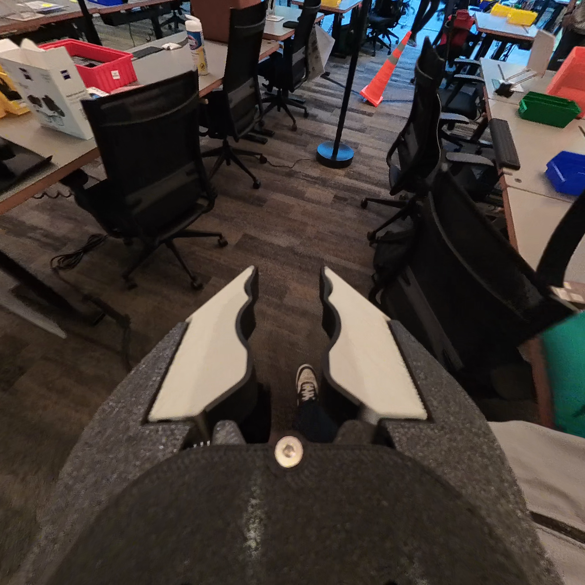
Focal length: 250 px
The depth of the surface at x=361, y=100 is 348 cm.
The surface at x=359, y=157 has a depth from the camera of 259 cm.
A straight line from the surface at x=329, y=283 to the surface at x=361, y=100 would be 442 cm long.
